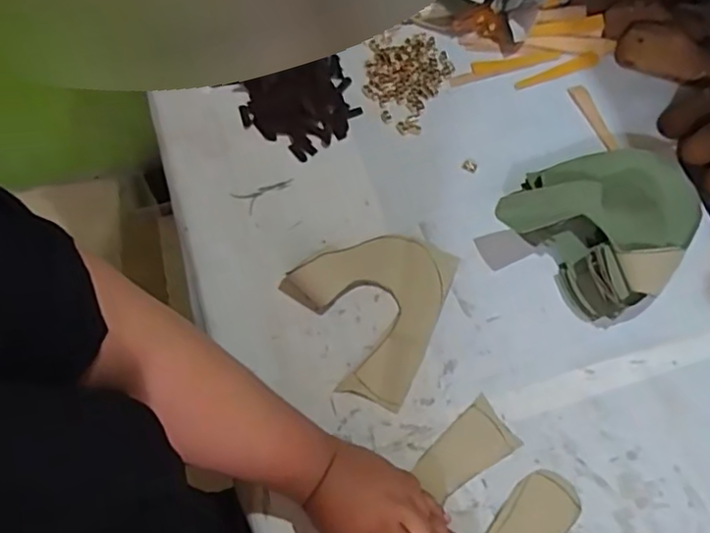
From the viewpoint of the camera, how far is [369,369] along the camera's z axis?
629 millimetres

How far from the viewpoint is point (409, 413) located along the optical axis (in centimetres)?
61.0

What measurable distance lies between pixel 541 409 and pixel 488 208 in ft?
0.76

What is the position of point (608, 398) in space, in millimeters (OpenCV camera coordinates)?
(253, 132, 620)

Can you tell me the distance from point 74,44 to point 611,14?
1013 millimetres

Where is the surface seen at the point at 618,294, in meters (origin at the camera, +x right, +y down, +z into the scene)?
(0.261, 0.028, 0.614)

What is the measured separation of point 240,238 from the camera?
68.7cm

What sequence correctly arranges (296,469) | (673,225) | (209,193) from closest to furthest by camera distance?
1. (296,469)
2. (673,225)
3. (209,193)

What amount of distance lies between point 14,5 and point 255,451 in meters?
1.11

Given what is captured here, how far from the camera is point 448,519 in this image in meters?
0.56

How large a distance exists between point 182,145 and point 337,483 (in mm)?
445

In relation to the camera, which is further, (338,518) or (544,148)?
(544,148)

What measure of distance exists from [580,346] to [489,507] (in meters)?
0.19

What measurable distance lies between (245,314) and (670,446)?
1.445 feet

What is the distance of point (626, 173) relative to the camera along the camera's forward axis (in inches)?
26.86

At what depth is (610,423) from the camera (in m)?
0.61

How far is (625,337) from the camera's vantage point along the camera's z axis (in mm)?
643

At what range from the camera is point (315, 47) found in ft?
4.37

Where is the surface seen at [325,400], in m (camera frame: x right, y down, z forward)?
(-0.029, 0.134, 0.616)

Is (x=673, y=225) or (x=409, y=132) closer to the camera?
(x=673, y=225)

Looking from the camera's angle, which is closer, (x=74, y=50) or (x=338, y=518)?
(x=338, y=518)

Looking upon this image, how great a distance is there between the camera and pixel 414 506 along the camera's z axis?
523mm

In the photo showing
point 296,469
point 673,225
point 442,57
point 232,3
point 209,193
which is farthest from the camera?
point 232,3
